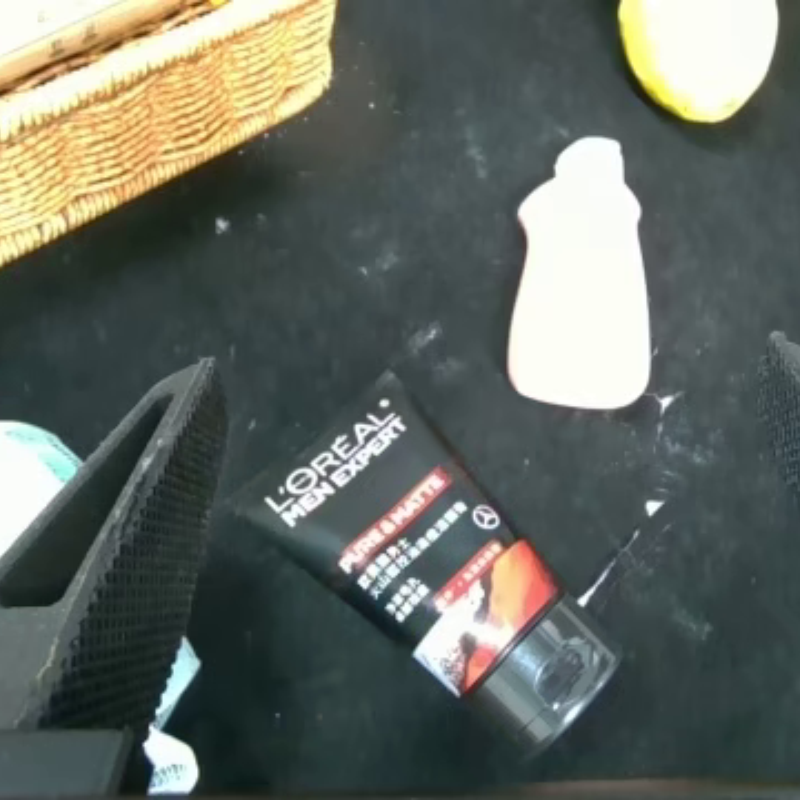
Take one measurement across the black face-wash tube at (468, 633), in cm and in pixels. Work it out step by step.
Real size: about 12.2 cm
Edges: (314, 442), (553, 738)
Size in pixels = sqrt((553 - 314)^2 + (738 - 442)^2) = 380 px
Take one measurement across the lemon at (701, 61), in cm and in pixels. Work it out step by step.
Real size: about 6.2 cm
Edges: (630, 61), (770, 61)
Size in pixels = 770 - 630 = 140 px
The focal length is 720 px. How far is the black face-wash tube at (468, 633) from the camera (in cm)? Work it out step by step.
Depth = focal length * real size / size in pixels = 720 * 12.2 / 380 = 23.1 cm
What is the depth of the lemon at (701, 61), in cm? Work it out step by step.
Depth = focal length * real size / size in pixels = 720 * 6.2 / 140 = 31.9 cm
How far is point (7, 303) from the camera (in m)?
0.25
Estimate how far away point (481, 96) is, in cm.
32.4
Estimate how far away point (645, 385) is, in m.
0.30
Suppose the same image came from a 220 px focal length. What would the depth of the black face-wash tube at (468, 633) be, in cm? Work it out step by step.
Depth = focal length * real size / size in pixels = 220 * 12.2 / 380 = 7.1 cm
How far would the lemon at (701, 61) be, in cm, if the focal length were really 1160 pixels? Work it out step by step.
Depth = focal length * real size / size in pixels = 1160 * 6.2 / 140 = 51.4 cm
